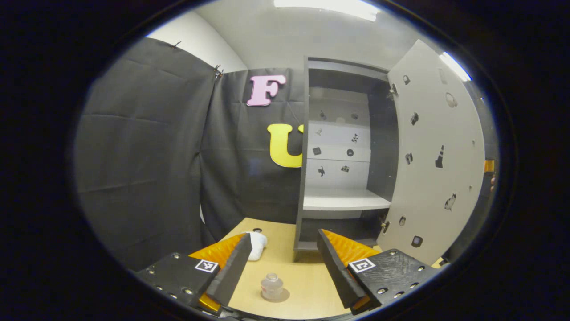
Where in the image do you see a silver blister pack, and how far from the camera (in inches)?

The camera can't see the silver blister pack from here.

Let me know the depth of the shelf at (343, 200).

The shelf at (343, 200) has a depth from the camera of 6.3 inches.

